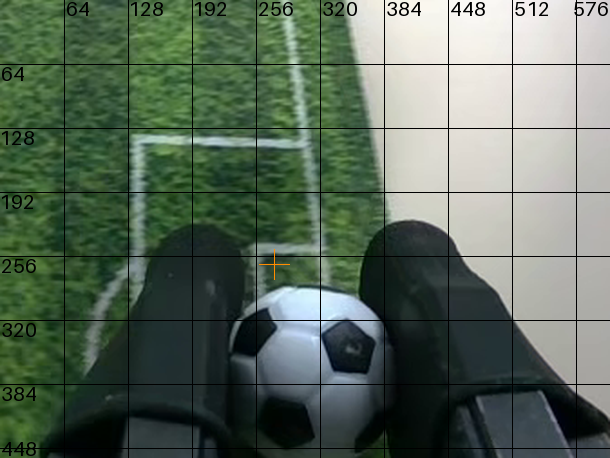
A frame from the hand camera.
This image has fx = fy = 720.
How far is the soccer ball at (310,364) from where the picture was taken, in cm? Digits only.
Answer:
8.0
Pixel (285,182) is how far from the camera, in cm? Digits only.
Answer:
11.9
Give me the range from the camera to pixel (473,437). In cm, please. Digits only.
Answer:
6.2
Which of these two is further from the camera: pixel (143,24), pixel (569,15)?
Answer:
pixel (569,15)
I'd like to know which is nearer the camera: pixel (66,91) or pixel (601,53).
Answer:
pixel (66,91)
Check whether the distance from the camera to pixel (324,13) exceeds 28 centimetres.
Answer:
no
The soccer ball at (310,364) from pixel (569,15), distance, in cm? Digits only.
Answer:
11.7
